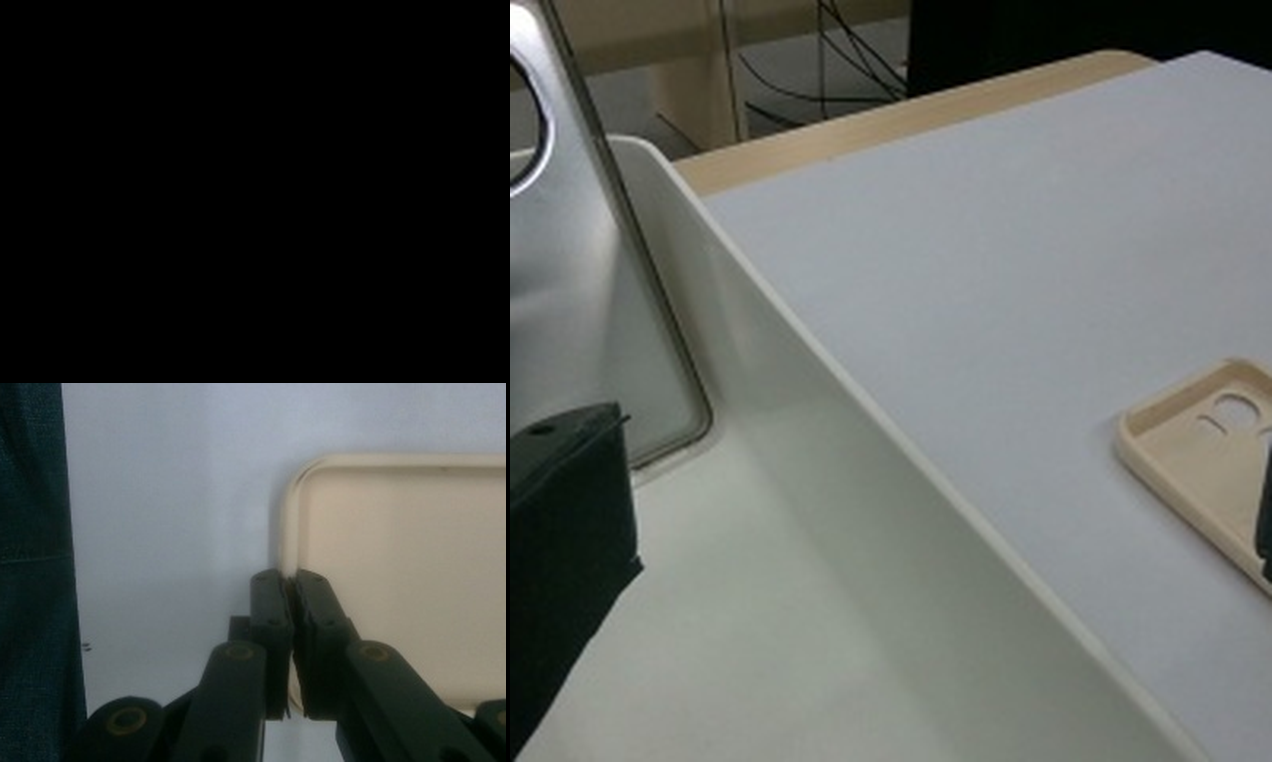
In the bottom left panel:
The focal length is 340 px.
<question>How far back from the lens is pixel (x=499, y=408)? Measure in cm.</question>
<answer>Depth: 10.7 cm.</answer>
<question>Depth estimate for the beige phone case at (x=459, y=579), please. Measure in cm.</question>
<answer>Estimated at 11.4 cm.</answer>
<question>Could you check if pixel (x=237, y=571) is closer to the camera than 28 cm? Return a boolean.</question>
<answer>True</answer>
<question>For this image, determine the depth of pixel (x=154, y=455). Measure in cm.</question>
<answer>I'd estimate 10.7 cm.</answer>
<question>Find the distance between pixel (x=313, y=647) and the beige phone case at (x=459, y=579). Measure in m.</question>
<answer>That's roughly 0.071 m.</answer>
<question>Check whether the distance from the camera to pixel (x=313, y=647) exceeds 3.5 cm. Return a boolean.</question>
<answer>True</answer>
